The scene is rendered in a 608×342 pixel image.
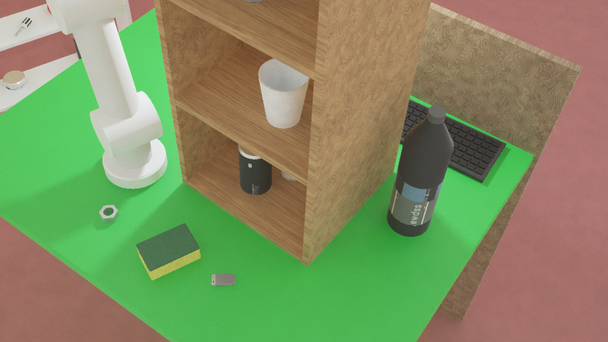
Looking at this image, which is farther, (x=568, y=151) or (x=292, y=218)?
(x=568, y=151)

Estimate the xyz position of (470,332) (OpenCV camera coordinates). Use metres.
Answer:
(0.518, 0.501, 2.081)

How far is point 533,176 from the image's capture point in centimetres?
249.7

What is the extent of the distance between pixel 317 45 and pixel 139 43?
930mm

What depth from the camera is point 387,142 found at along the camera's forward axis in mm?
1302

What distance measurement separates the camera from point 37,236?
4.283 ft

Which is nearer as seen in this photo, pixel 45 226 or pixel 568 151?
pixel 45 226

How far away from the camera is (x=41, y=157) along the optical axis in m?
1.434

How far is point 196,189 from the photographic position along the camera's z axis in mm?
1386

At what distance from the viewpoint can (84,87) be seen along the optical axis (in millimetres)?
1574

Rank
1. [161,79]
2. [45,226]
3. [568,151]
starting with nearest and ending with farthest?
[45,226] < [161,79] < [568,151]

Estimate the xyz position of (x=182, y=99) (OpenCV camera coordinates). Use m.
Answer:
(-0.220, -0.129, 1.207)

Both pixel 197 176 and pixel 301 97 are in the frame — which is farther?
pixel 197 176

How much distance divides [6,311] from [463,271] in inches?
54.72

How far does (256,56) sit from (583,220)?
5.199ft

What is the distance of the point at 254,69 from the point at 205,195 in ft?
0.940

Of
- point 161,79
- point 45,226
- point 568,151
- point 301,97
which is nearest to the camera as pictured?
point 301,97

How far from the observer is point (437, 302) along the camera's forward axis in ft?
4.087

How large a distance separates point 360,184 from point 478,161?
0.314m

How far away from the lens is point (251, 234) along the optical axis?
1.328m

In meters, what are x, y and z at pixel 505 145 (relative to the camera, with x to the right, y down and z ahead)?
(0.453, -0.057, 1.500)

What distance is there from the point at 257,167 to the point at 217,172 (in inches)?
5.59

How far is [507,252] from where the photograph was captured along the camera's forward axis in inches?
89.65
